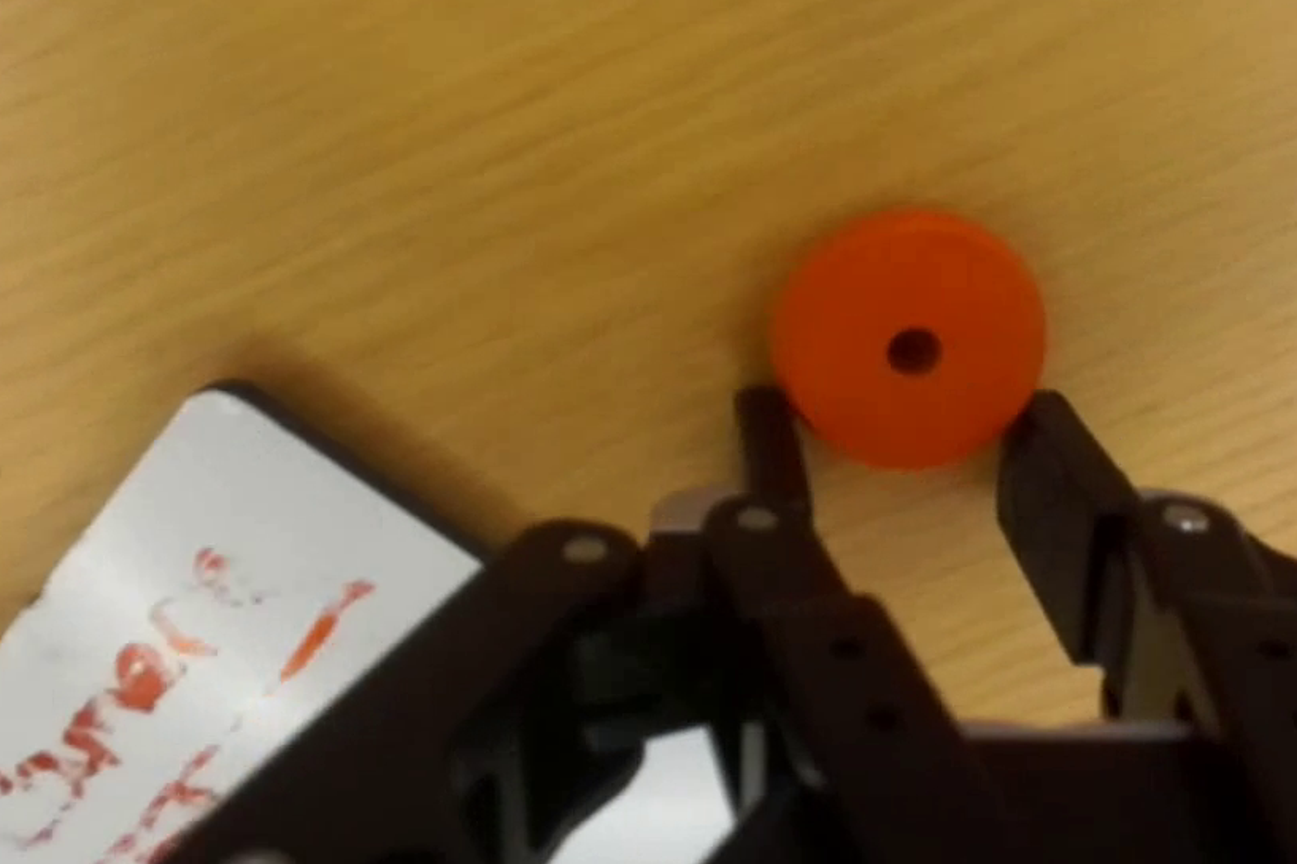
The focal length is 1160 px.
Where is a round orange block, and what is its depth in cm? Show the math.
Pixel: (910, 313)
Endpoints: (824, 439), (995, 237)
Size in the image = √((995 - 824)² + (439 - 237)²) = 265 px
Real size ≈ 3.6 cm
Depth = focal length × real size / size in the image = 1160 × 3.6 / 265 = 15.8 cm
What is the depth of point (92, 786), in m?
0.18
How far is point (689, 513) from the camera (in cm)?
15.7
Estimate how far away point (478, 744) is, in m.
0.09
